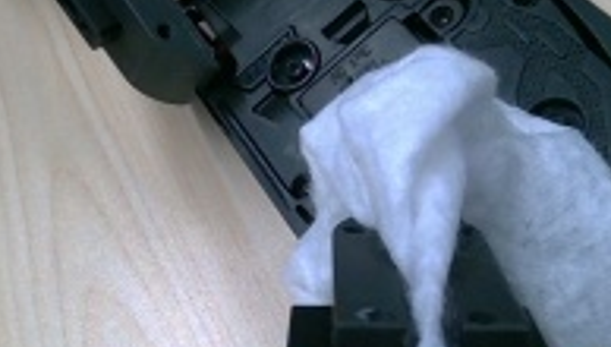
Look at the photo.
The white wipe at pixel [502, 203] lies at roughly 9 centimetres from the camera.
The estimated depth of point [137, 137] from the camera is 18 centimetres.
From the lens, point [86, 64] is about 20 centimetres away.
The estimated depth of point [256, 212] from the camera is 16 centimetres.
